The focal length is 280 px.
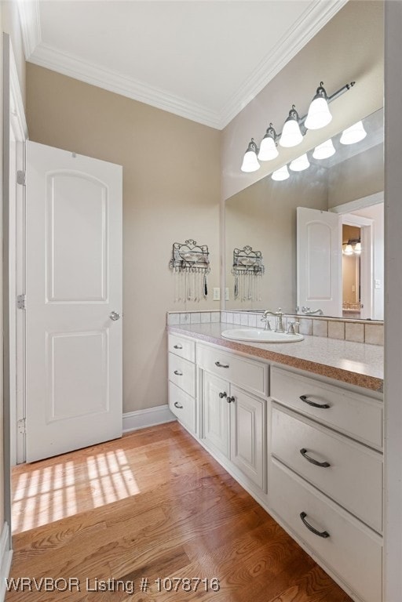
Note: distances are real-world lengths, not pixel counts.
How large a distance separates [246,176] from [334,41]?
94cm

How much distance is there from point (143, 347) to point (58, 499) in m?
1.09

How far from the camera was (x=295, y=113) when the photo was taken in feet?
5.60

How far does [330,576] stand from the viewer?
103 cm

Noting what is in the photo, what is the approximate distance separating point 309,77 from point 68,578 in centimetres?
280

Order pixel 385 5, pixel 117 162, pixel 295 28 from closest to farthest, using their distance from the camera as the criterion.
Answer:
pixel 385 5 < pixel 295 28 < pixel 117 162

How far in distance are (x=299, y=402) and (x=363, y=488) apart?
1.05ft

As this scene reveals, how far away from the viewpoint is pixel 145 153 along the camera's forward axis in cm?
230

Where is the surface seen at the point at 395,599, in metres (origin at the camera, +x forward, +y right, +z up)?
(0.67, 0.47, -0.73)

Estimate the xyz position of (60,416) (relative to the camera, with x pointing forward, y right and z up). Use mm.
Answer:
(1893, -962, -795)

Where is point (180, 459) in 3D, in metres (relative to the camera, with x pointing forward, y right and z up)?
(1.84, -0.14, -1.06)

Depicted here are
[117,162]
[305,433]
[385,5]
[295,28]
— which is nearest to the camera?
[385,5]

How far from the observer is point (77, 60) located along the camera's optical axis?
77.2 inches

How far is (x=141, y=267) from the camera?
2.27 m

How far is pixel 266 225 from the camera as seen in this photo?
220cm

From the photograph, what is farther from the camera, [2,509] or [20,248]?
[20,248]

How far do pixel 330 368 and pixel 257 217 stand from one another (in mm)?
1613

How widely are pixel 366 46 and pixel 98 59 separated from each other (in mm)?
1726

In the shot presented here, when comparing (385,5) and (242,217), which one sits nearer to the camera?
(385,5)

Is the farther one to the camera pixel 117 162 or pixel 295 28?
pixel 117 162

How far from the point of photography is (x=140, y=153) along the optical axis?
2.28 metres

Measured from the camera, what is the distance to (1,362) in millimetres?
1064

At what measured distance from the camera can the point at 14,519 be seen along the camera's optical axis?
53.2 inches
